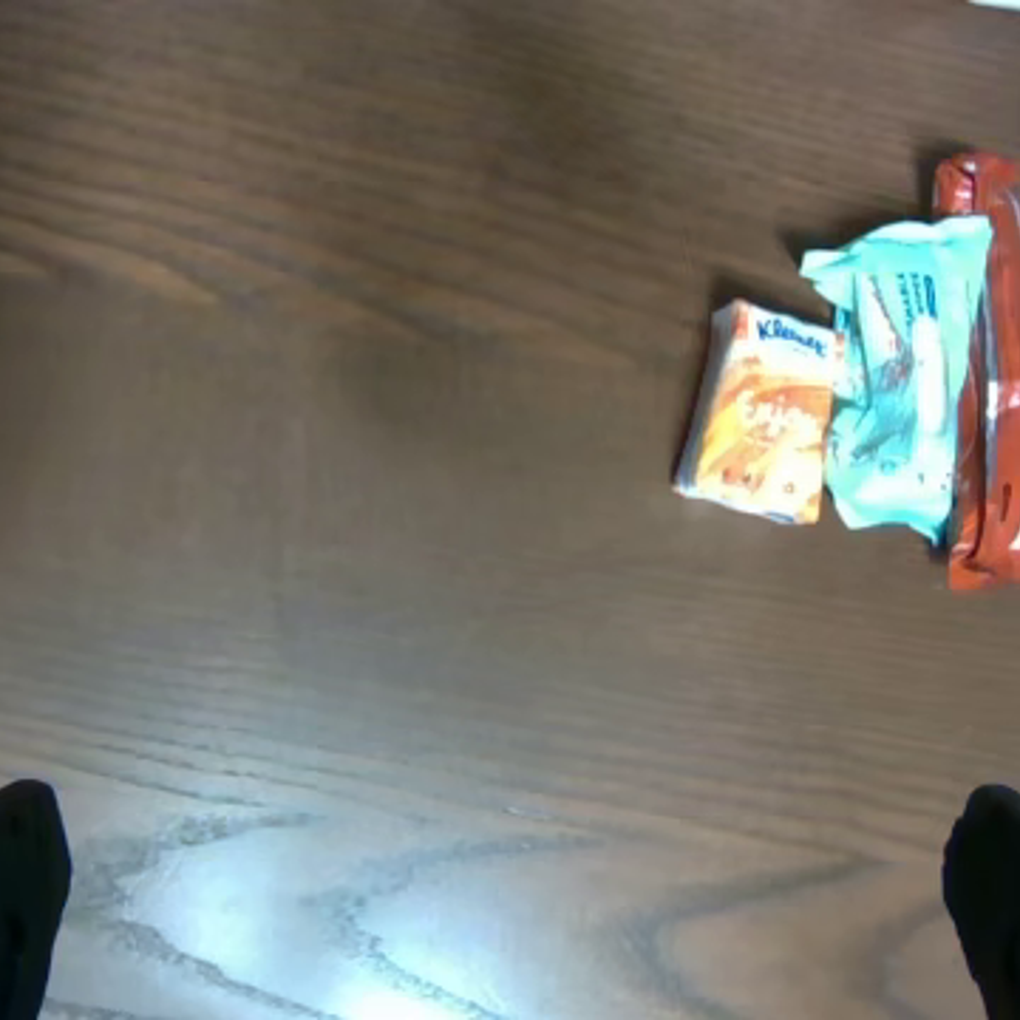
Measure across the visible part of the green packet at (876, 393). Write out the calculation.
Physical size ≈ 11.5 cm
Opposite edges: (857, 528), (900, 225)
Size in the image = √((900 - 857)² + (528 - 225)²) = 306 px
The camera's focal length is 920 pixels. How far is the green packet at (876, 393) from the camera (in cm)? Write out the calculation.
Depth = focal length × physical size / size in the image = 920 × 11.5 / 306 = 34.6 cm
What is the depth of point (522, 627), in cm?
35.0
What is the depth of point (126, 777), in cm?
32.7
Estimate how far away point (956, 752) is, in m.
0.372
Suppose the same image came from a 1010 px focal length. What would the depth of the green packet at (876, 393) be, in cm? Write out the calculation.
Depth = focal length × physical size / size in the image = 1010 × 11.5 / 306 = 38.0 cm
